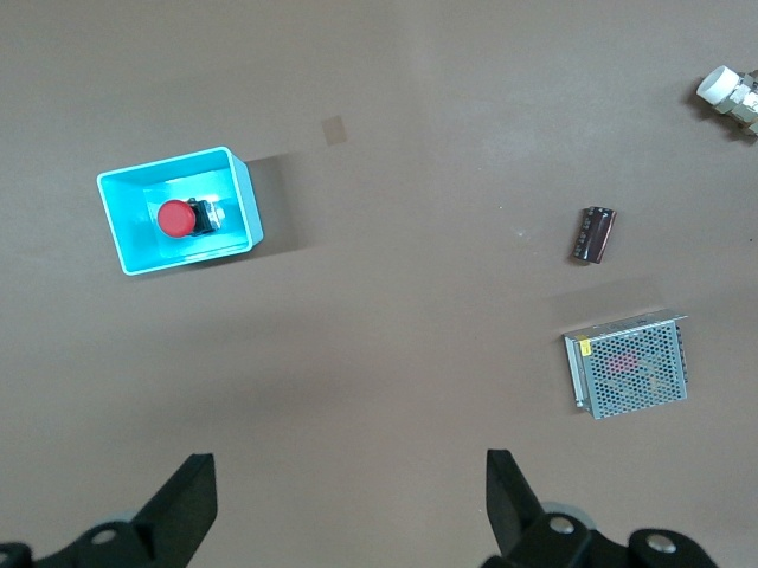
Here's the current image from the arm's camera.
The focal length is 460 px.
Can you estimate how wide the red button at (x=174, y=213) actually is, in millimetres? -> 37
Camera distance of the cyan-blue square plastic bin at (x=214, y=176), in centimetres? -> 53.3
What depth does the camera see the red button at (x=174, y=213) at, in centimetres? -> 46.6
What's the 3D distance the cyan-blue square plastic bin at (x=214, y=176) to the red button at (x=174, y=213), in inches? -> 3.4
